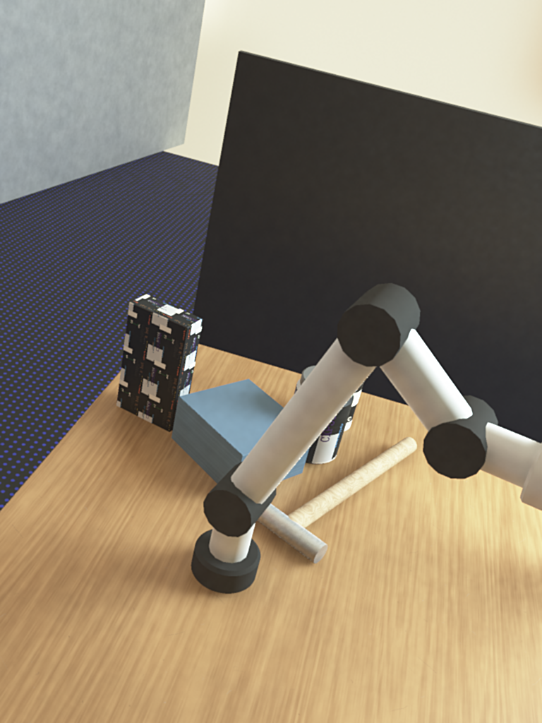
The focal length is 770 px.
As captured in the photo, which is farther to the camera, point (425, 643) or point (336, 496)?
point (336, 496)

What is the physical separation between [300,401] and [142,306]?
0.39m

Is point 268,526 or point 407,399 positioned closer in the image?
point 407,399

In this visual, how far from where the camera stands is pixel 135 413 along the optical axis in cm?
111.5

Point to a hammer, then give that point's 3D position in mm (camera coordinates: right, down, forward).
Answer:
(328, 501), at (75, 182, 999)

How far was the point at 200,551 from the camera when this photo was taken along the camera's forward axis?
0.86 m

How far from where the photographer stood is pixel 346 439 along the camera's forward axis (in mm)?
1176

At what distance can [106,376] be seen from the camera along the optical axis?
2.89 meters

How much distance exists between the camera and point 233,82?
1427 millimetres

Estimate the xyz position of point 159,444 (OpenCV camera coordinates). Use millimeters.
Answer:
(-156, 115, 1069)

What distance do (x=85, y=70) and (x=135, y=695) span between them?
4.31 m

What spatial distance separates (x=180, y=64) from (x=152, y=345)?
4.88m

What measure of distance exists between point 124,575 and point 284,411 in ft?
0.90

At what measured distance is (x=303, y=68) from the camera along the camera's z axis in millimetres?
1390

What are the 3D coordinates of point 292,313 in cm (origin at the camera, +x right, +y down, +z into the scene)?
(4.5, -10.0, 161.1)

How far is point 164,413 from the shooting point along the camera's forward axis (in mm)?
1088

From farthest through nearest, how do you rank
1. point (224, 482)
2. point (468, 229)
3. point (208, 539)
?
point (468, 229), point (208, 539), point (224, 482)

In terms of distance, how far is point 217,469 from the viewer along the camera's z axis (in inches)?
39.87
